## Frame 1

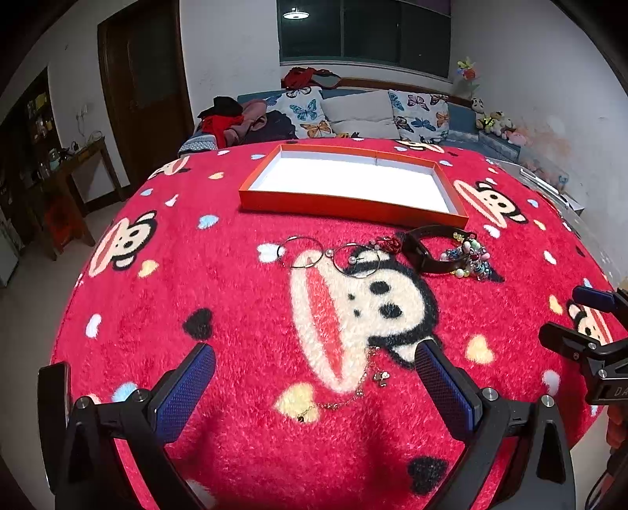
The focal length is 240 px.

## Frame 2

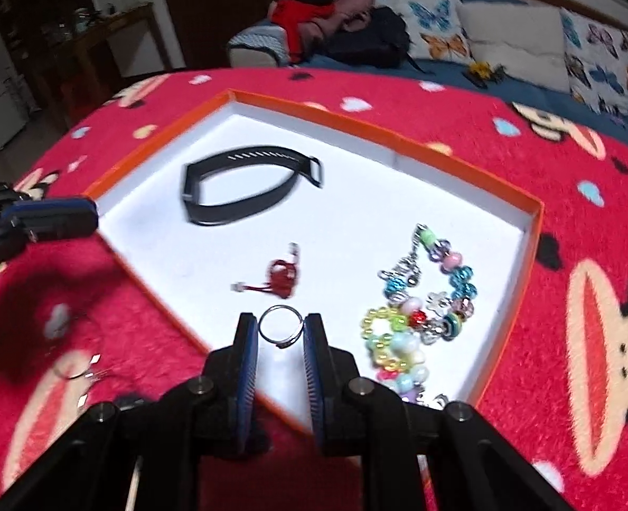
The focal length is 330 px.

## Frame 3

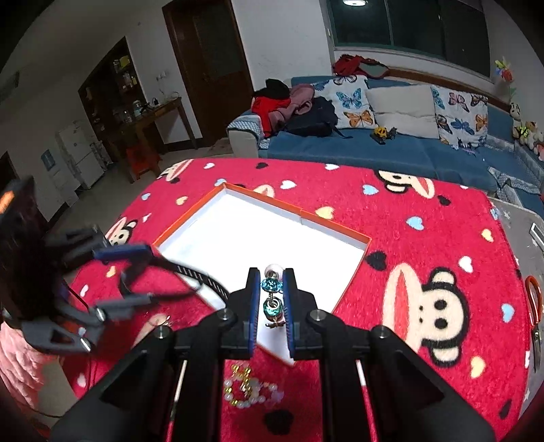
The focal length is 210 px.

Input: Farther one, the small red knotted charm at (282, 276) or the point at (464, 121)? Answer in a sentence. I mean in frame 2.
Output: Between the point at (464, 121) and the small red knotted charm at (282, 276), the one that lies farther from the camera is the point at (464, 121).
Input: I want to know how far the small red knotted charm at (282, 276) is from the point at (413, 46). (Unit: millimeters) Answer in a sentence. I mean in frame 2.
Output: The segment joining the small red knotted charm at (282, 276) and the point at (413, 46) has a length of 1439 mm.
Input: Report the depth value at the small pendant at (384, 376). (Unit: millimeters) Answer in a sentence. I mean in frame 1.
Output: The small pendant at (384, 376) sits 161 mm from the camera.
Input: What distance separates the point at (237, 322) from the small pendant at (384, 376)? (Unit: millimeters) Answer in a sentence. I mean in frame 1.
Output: A string stretched from the point at (237, 322) to the small pendant at (384, 376) would measure 127 mm.
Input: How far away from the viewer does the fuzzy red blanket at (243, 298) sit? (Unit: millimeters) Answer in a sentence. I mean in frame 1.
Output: The camera depth at the fuzzy red blanket at (243, 298) is 214 mm.
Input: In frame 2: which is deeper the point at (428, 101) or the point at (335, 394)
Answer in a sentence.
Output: Between the point at (335, 394) and the point at (428, 101), the one that lies farther from the camera is the point at (428, 101).
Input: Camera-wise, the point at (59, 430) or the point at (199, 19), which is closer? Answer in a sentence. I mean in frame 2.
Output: The nearer to the camera, of the point at (59, 430) and the point at (199, 19), is the point at (59, 430).
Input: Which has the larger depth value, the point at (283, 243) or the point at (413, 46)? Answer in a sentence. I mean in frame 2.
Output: Between the point at (283, 243) and the point at (413, 46), the one lying at greater depth is the point at (413, 46).
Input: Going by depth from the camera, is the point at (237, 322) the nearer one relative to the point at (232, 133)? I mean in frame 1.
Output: Yes.
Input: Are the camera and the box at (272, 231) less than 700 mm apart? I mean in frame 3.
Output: Yes.
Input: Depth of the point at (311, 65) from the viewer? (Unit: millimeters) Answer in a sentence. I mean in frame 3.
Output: The point at (311, 65) has a depth from the camera of 1460 mm.
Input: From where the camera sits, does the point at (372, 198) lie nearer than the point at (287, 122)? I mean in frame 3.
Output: Yes.
